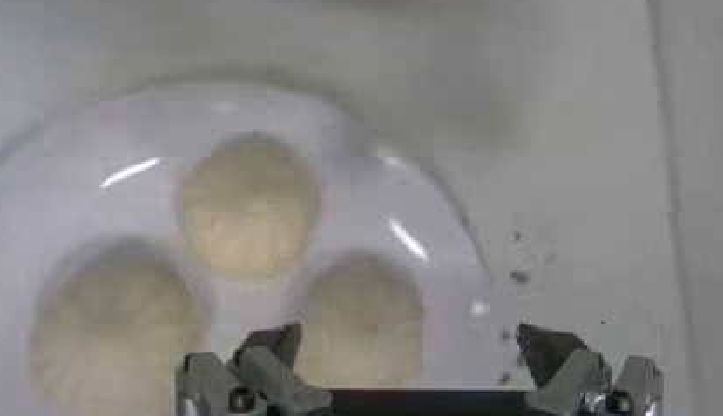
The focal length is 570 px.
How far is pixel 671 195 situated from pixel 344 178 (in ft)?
0.83

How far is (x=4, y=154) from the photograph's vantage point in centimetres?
31.7

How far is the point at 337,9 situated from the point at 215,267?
7.28 inches

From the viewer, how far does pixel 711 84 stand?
444 millimetres

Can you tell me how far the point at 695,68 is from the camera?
443 millimetres

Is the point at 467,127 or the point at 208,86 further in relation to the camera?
the point at 467,127

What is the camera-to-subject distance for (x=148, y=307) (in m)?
0.32

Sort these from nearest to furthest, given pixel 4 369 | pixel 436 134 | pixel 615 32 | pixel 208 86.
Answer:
pixel 4 369
pixel 208 86
pixel 436 134
pixel 615 32

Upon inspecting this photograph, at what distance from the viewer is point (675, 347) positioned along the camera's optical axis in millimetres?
398

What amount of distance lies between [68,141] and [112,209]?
4.2cm

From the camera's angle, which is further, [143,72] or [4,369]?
[143,72]

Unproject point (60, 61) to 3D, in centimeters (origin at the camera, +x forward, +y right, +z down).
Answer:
(33.2, -17.3, -8.4)

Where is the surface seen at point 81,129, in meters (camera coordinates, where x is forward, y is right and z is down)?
(0.308, -0.149, -0.042)

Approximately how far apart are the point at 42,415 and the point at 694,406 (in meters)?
0.41

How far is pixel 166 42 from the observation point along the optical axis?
348 mm

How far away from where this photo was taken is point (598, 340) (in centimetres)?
38.4

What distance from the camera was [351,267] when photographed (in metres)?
0.35

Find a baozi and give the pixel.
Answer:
(364, 314)
